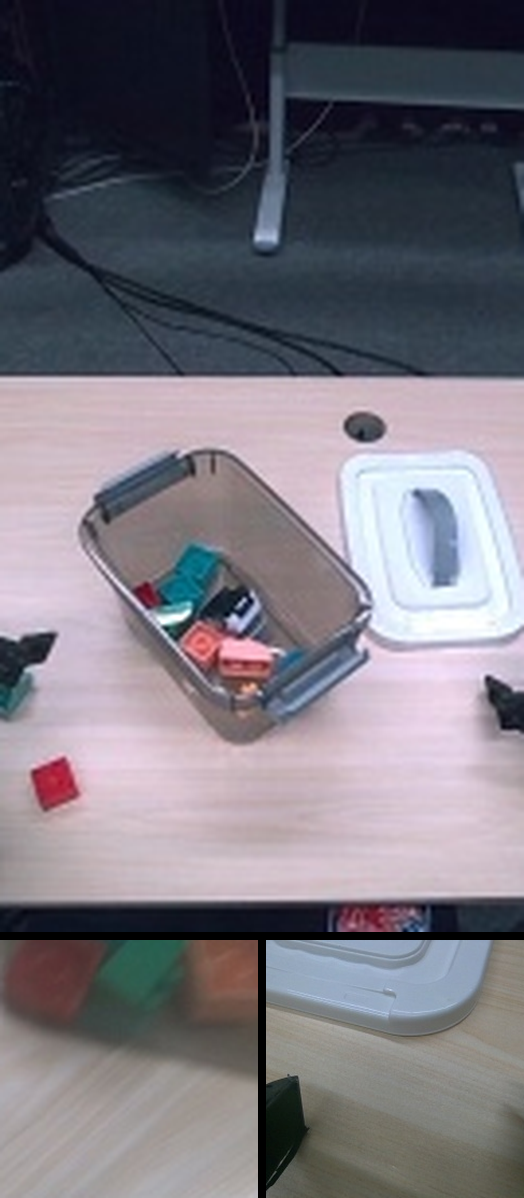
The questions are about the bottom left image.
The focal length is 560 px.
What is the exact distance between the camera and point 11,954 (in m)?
0.200

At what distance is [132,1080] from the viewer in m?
0.244

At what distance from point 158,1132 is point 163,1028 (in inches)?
1.64

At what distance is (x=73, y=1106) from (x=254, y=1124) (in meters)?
0.074

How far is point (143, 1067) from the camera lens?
0.249 metres

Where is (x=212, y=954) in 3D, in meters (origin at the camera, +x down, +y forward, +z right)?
(-0.034, 0.181, 0.023)

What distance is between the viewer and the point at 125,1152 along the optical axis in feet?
0.751

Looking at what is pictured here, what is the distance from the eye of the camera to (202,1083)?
253 mm

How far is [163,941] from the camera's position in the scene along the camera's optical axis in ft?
0.583

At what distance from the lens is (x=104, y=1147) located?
22.8 centimetres

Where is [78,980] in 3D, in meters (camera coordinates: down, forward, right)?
(-0.032, 0.205, -0.018)

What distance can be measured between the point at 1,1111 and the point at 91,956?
7.3 centimetres

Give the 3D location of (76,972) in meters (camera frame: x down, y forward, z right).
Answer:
(-0.034, 0.201, -0.019)

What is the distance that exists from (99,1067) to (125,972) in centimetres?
5.8

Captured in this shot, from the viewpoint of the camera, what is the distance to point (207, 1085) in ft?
0.829

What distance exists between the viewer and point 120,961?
190 mm
